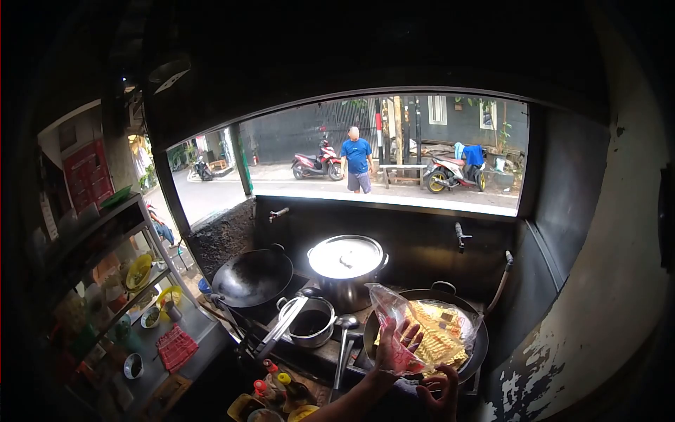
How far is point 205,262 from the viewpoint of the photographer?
3.418 feet

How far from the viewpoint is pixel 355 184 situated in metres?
3.767

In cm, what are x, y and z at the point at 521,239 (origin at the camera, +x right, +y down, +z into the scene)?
(76.0, 8.8, 70.0)

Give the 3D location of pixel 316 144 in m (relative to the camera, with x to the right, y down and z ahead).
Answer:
(-1.026, -2.599, 7.171)

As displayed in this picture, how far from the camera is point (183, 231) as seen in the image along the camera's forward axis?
93.3 centimetres

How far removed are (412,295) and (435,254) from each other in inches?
8.25

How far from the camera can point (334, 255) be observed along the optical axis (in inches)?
37.20

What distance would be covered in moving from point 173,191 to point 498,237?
5.345 ft

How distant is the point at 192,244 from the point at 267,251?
45.4 cm

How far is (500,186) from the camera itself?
11.999 ft

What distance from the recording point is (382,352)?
0.357m

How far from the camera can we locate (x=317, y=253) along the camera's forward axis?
0.968 m

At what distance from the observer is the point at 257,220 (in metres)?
1.329

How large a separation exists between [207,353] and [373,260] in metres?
0.925

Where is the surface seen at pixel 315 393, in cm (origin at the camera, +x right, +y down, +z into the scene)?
(-11.0, 64.5, 60.3)

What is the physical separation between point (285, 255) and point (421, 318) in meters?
0.788

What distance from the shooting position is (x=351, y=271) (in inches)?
34.14
